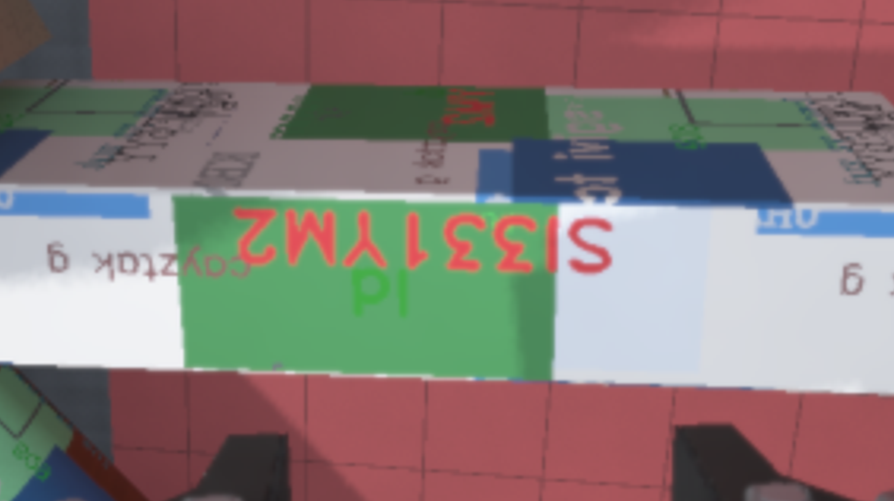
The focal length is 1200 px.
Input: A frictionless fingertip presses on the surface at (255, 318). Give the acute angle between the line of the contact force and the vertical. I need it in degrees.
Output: Approx. 0°
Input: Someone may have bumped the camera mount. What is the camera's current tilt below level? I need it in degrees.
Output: Approx. 66°
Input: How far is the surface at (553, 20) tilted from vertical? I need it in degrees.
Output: Approx. 90°
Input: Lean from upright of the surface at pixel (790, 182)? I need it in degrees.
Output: Approx. 0°
